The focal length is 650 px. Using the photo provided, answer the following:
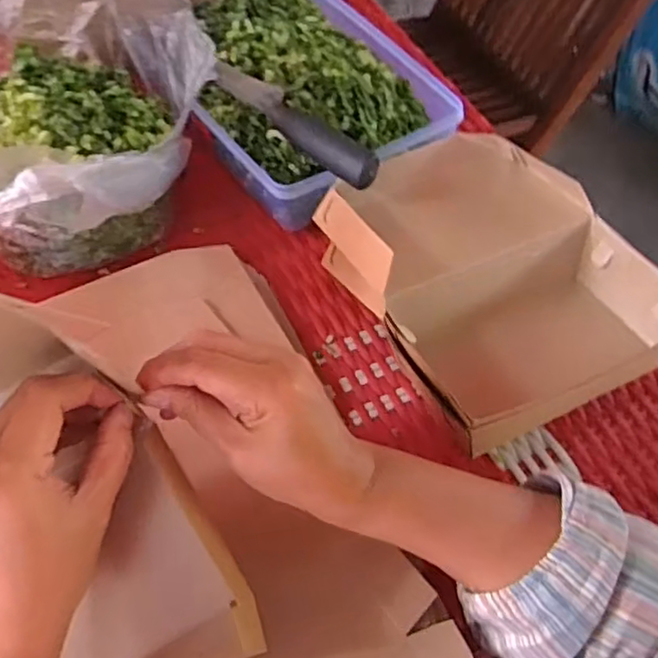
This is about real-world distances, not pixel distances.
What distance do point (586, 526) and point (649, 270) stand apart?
0.209m

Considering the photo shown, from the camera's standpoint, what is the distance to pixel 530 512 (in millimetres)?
341

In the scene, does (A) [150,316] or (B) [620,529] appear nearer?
(B) [620,529]

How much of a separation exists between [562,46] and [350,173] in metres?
0.843

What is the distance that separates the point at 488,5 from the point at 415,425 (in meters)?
1.101

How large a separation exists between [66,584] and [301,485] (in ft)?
0.374

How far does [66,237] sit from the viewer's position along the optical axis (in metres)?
0.494

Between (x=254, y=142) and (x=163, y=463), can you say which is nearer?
(x=163, y=463)

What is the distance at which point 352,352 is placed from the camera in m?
0.491

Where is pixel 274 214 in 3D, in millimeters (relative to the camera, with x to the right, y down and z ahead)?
(-44, -92, 554)

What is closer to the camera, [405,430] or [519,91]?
[405,430]

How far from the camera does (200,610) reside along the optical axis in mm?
358

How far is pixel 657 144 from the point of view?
5.659ft

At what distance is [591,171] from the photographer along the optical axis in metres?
1.845

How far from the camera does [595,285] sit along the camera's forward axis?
1.604 feet

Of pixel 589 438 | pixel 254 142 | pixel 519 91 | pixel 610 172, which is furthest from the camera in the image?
pixel 610 172

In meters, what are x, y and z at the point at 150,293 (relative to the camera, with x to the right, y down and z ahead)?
(-0.134, -0.025, 0.504)

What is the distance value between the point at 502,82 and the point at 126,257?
947 mm

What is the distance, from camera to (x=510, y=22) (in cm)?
124.8

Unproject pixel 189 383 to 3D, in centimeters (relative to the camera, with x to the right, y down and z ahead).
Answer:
(-6.5, 2.7, 30.7)

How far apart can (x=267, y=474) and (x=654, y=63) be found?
1712 millimetres

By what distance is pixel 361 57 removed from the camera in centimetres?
57.0

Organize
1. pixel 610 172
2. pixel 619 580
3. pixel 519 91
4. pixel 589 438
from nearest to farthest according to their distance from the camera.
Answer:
pixel 619 580, pixel 589 438, pixel 519 91, pixel 610 172
